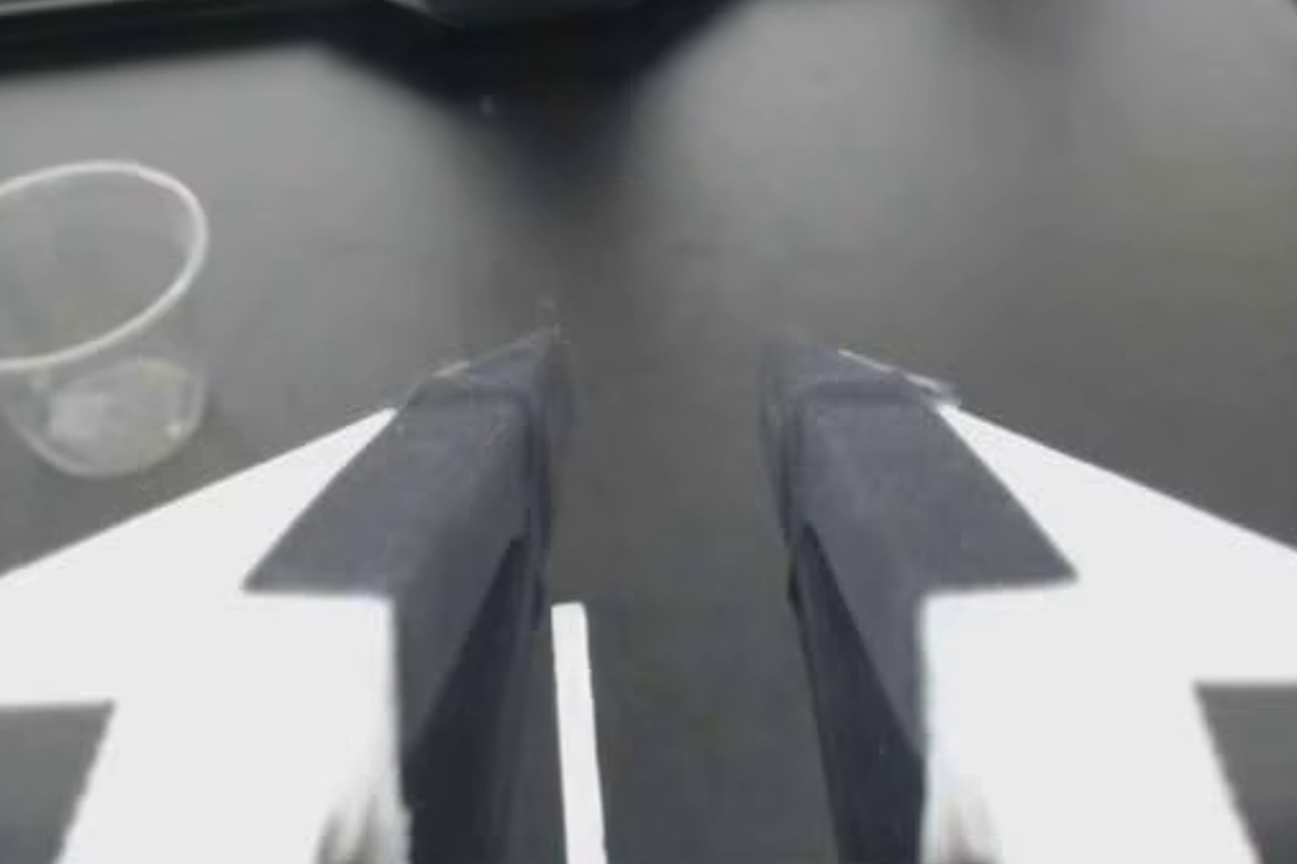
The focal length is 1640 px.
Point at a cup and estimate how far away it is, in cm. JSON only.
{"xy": [57, 319], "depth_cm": 55.3}
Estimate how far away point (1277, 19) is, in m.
0.660
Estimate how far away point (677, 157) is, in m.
0.614
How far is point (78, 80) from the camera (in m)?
0.669
